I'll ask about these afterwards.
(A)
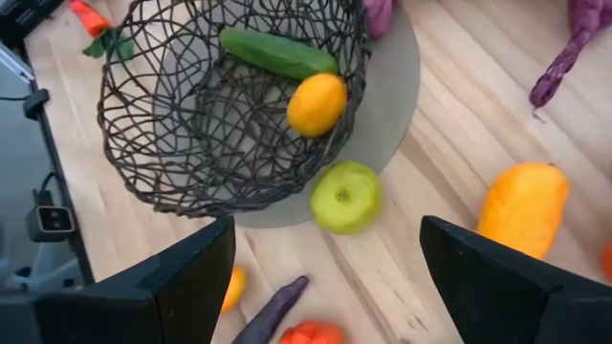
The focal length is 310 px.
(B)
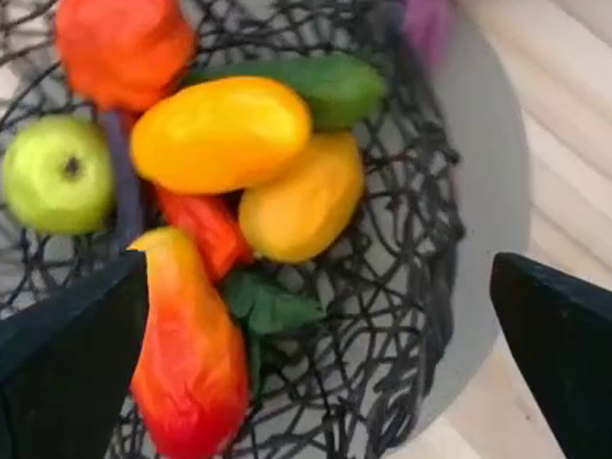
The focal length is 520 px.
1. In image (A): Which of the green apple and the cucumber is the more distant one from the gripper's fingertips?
The cucumber
